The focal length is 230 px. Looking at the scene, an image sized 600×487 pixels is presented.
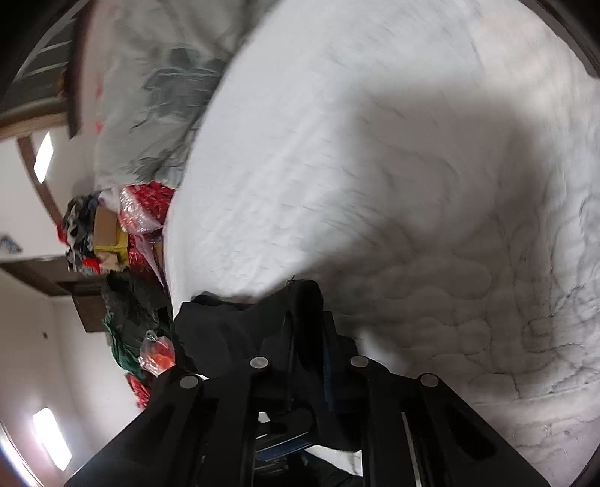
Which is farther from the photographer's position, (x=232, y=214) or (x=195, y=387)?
(x=232, y=214)

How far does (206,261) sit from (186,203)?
18.3cm

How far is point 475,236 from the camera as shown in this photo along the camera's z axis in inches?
2.65

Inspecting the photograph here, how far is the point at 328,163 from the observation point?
0.392 ft

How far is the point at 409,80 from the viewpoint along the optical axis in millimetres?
74

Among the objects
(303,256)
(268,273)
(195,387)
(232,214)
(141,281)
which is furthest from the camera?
(141,281)

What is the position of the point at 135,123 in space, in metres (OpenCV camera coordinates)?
(-0.313, -0.248, 0.284)

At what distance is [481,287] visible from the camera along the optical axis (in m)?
0.066

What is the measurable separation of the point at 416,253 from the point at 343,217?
43 millimetres

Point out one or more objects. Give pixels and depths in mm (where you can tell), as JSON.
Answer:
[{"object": "cardboard box", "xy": [107, 228]}, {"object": "white quilted mattress cover", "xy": [431, 209], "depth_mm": 80}]

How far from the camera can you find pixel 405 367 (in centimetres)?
9.3

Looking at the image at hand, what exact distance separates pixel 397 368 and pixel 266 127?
19.2 cm

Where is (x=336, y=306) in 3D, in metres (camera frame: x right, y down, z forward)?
(0.017, 0.027, 0.125)

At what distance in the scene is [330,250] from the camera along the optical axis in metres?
0.125

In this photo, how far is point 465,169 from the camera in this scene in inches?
2.61

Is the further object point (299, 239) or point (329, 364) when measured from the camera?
point (299, 239)

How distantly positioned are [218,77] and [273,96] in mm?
245

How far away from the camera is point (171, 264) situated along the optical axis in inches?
24.81
